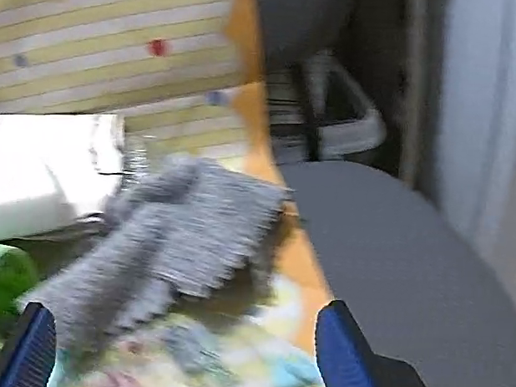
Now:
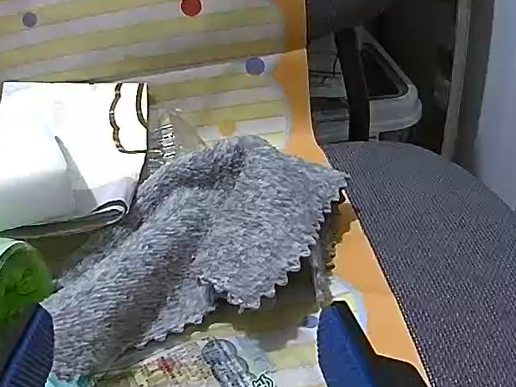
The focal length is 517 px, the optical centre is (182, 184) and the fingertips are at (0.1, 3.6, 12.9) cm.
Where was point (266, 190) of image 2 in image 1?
[213, 202]
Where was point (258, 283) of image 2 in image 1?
[204, 277]
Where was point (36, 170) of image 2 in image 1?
[28, 189]
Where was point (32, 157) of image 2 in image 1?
[24, 179]
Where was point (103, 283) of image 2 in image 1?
[81, 277]
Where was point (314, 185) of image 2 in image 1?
[257, 198]
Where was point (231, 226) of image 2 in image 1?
[185, 232]
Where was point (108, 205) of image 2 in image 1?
[87, 217]
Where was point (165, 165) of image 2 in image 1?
[136, 184]
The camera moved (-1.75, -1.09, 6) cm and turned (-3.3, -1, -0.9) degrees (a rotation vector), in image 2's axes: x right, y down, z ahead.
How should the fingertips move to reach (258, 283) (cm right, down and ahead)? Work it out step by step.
Match in image 1: (204, 277)
Lens distortion: small
Corrected for the turn = (204, 277) rotated by (3.3, 1, 0.9) degrees = (212, 247)
Shift in x = 212 − 258 = -46 px
Pixels from centre = 212 − 182 = 30 px
Depth = (focal length × move right − pixels from centre × move ahead) / shift = (517 × (-1.75) − 30 × 6) / (-46) = (-904.75 − 180) / (-46) = -1084.75 / (-46) = 23.6 cm
Right of the camera = (x − centre x) × depth / focal length = (258 − 182) × 23.6 / 517 = 3.5 cm
Down from the camera = (y − centre y) × depth / focal length = (283 − 184) × 23.6 / 517 = 4.5 cm
Offset = (right, down, depth) − fingertips = (3.5, 4.5, 23.6) − (0.1, 3.6, 12.9) = (3.4, 0.9, 10.7) cm
Between the fingers? no
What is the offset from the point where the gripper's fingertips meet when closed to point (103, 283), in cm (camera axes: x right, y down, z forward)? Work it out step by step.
Match in image 1: (81, 277)
Lens distortion: small
Corrected for the turn = (81, 277) rotated by (3.3, 1, 0.9) degrees = (90, 245)
Shift in y = 245 − 283 = -38 px
Pixels from centre = 245 − 184 = 61 px
Depth = (focal length × move down − pixels from centre × move ahead) / shift = (517 × (-1.09) − 61 × 6) / (-38) = (-563.53 − 366) / (-38) = -929.53 / (-38) = 24.5 cm
Right of the camera = (x − centre x) × depth / focal length = (103 − 182) × 24.5 / 517 = -3.7 cm
Down from the camera = (y − centre y) × depth / focal length = (283 − 184) × 24.5 / 517 = 4.7 cm
Offset = (right, down, depth) − fingertips = (-3.7, 4.7, 24.5) − (0.1, 3.6, 12.9) = (-3.8, 1.1, 11.6) cm
Between the fingers? no
